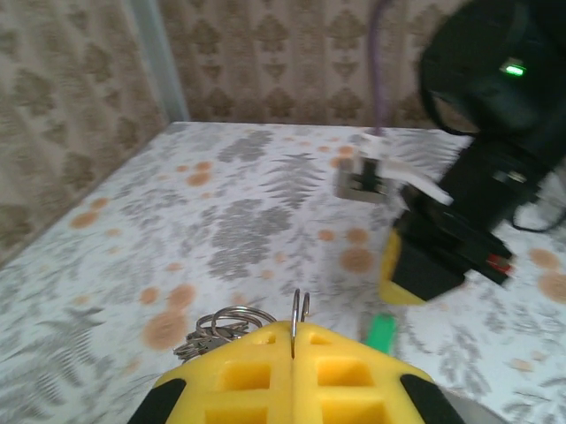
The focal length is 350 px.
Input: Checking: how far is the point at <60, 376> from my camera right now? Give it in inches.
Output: 13 in.
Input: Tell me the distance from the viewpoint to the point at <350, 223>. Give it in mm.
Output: 450 mm.
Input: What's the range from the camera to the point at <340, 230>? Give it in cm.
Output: 44 cm.
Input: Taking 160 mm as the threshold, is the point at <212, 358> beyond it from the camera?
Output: No.
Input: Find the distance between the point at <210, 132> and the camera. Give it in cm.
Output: 71 cm.
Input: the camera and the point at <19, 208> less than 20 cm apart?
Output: No.
